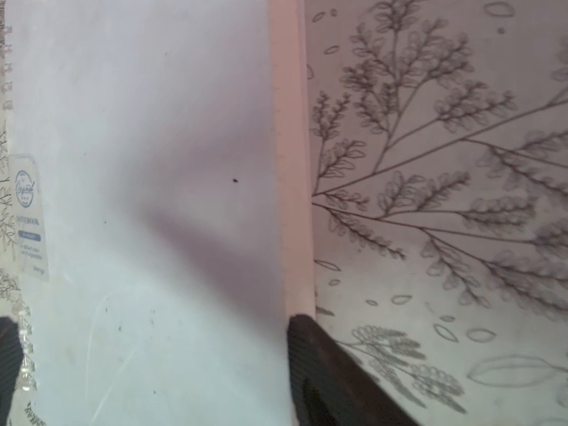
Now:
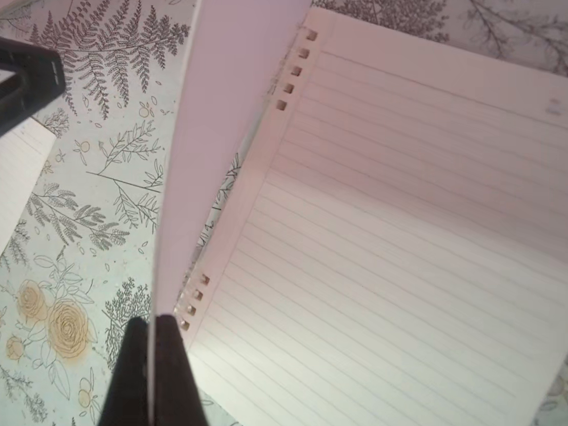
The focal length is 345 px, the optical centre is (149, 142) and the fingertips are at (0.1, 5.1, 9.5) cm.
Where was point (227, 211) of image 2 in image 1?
[4, 181]
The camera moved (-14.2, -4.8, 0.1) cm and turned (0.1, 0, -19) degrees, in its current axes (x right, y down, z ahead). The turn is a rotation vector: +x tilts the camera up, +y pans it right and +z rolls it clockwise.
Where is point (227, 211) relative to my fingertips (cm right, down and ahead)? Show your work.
Match in image 1: (4, 181)
Lens distortion: small
Without the rotation = (4, 181) rotated by (-0.1, 0, 19) degrees = (-1, 132)
Shift in x = -1 - 227 = -228 px
Pixels from centre = -1 - 149 = -150 px
Depth = (focal length * move right - pixels from centre * move ahead) / shift = (345 * (-14.2) - (-150) * 0.1) / (-228) = (-4899 - (-15)) / (-228) = -4884 / (-228) = 21.4 cm
Right of the camera ≈ 4.9 cm
Down from the camera ≈ 4.0 cm
Offset = (right, down, depth) - fingertips = (4.9, 4.0, 21.4) - (0.1, 5.1, 9.5) = (4.8, -1.1, 11.9) cm
Between the fingers? no
